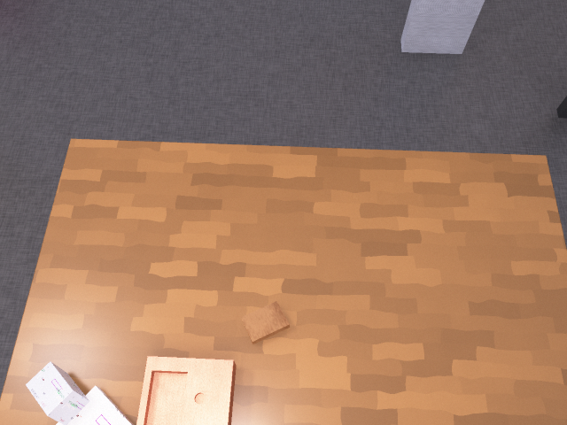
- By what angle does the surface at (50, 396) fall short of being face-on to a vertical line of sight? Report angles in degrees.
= 19
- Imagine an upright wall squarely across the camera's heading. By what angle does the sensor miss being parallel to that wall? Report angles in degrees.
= 63
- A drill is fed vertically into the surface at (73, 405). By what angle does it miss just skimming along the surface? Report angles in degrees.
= 19
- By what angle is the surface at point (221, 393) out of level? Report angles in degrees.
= 0
